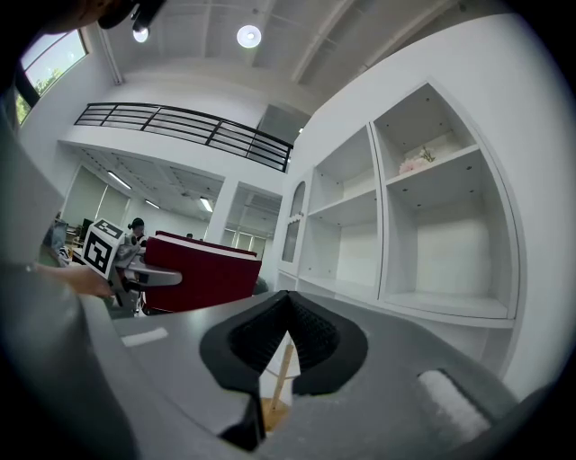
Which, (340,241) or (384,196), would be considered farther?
(340,241)

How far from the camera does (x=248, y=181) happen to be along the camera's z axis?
2.040 meters

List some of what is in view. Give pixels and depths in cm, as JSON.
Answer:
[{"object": "book", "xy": [202, 275], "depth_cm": 22.0}]

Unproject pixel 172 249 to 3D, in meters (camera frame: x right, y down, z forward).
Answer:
(-0.201, 0.039, 0.192)

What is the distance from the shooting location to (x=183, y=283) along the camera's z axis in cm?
20.3

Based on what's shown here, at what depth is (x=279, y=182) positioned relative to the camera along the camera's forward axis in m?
2.245

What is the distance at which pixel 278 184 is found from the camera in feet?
7.336

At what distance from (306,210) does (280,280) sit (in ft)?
1.565

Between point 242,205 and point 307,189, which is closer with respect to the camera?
point 307,189

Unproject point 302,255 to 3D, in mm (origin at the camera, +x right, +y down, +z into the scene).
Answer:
(70, 142, 659)

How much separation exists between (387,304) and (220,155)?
2.520 meters

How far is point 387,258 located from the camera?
28.5cm

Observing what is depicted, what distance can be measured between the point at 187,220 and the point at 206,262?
723.7 centimetres

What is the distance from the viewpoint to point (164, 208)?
5.243 metres

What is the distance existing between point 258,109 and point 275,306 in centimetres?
411.4

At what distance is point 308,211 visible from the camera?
0.709 m

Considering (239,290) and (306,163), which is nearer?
(239,290)

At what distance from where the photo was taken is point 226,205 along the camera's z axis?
6.129 feet
